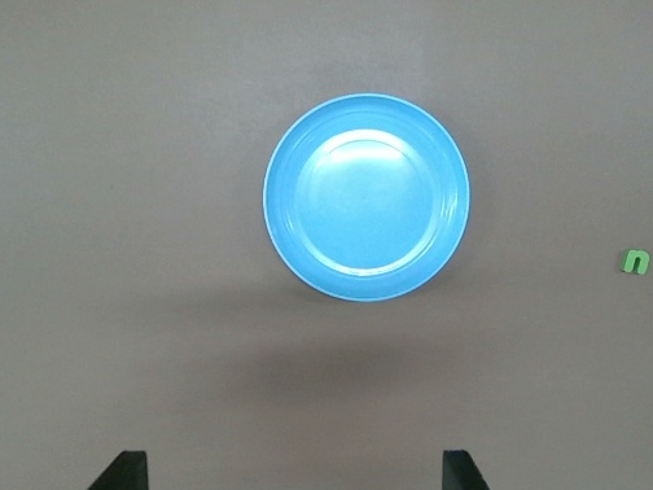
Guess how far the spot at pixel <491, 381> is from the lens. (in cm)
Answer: Its depth is about 53.2 centimeters.
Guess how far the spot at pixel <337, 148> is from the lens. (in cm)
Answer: Its depth is about 49.6 centimeters.
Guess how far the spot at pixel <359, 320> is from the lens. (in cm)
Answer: Its depth is about 52.3 centimeters.
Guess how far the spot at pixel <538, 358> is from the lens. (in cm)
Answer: Its depth is about 52.9 centimeters.
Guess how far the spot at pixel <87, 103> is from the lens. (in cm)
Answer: Its depth is about 49.5 centimeters.
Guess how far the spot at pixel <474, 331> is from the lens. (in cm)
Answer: Its depth is about 52.5 centimeters.
